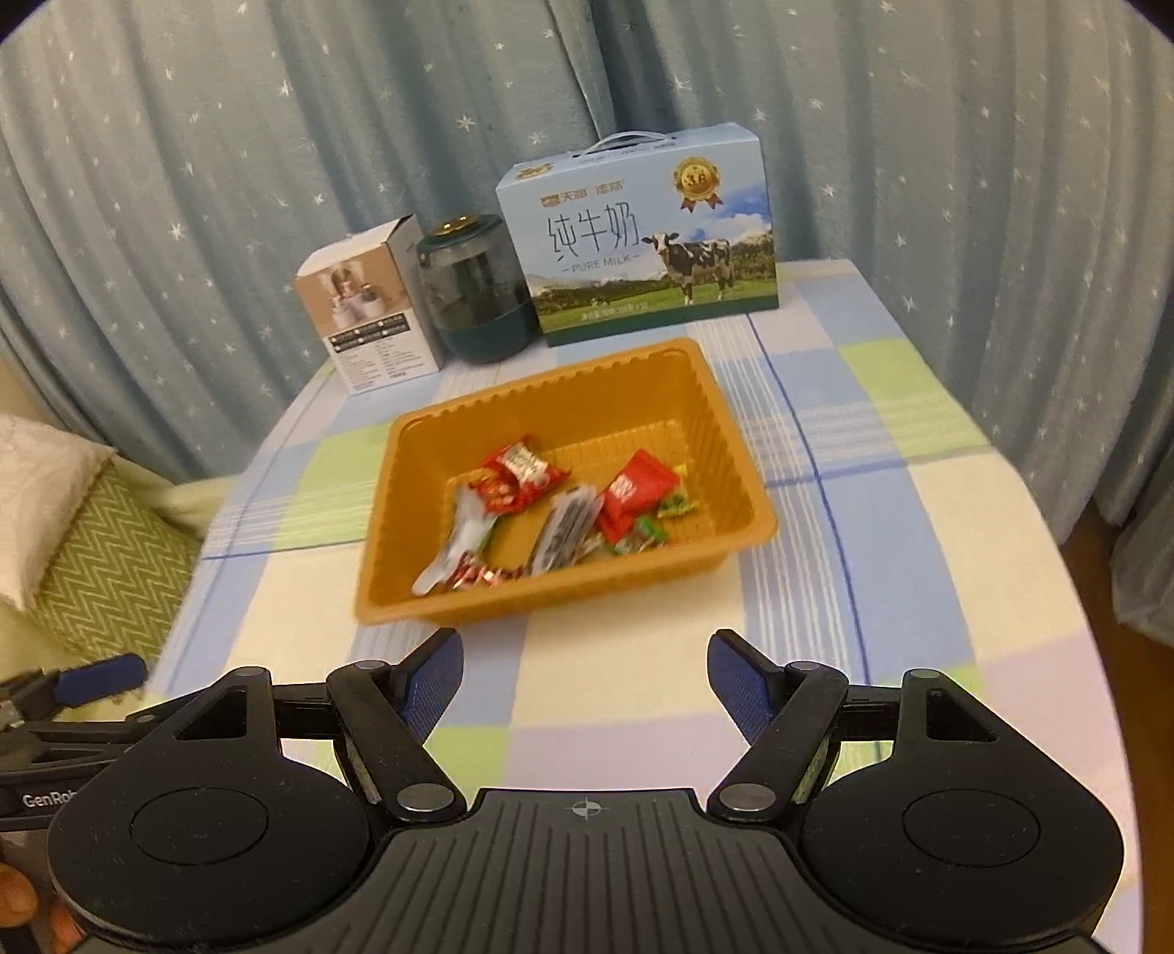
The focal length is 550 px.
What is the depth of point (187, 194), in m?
0.633
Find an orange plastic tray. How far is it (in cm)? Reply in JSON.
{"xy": [588, 415], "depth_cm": 46.2}
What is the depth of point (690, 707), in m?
0.303
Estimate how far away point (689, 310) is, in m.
0.575
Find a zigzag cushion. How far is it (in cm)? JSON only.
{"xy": [116, 581], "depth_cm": 81.9}
